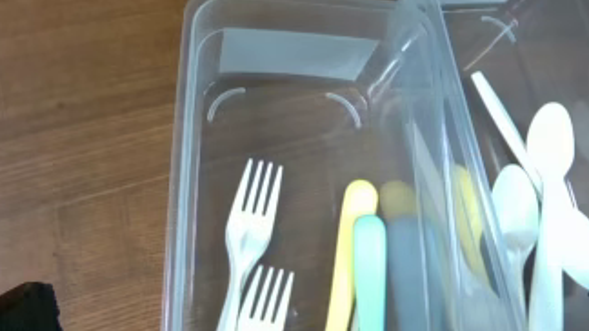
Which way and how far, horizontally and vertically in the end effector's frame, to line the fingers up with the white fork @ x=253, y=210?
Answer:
left: 5.6 cm; down: 14.5 cm
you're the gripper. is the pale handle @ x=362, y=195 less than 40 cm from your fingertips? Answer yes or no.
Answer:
yes
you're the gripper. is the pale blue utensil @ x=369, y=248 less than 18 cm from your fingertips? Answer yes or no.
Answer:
no
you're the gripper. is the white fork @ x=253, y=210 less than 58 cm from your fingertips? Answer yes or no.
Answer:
yes
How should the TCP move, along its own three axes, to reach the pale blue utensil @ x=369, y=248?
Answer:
right: 1.5 cm; down: 16.1 cm; forward: 20.9 cm
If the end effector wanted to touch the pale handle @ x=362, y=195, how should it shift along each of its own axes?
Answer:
right: 1.1 cm; down: 14.3 cm; forward: 23.8 cm
